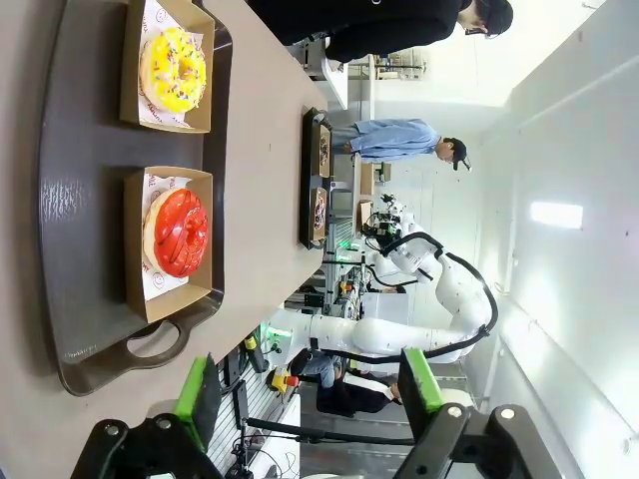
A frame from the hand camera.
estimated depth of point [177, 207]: 0.347 meters
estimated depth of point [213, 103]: 0.437 meters
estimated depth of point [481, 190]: 4.759 meters
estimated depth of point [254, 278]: 0.666 meters
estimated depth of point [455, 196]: 4.844 meters
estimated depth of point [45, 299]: 0.221 meters
